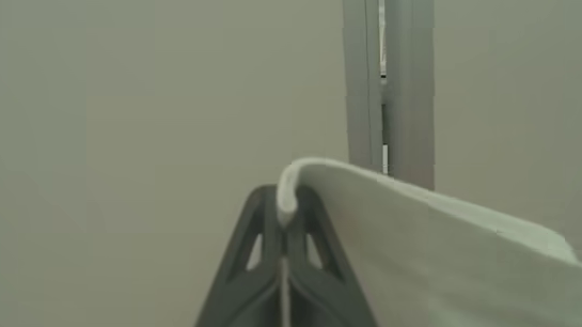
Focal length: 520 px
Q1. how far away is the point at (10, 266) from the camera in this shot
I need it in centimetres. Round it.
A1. 38cm.

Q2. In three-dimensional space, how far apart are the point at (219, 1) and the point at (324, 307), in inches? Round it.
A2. 14in.

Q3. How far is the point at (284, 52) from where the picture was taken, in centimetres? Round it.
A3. 41cm.

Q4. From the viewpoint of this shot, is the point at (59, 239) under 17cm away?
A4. Nope.

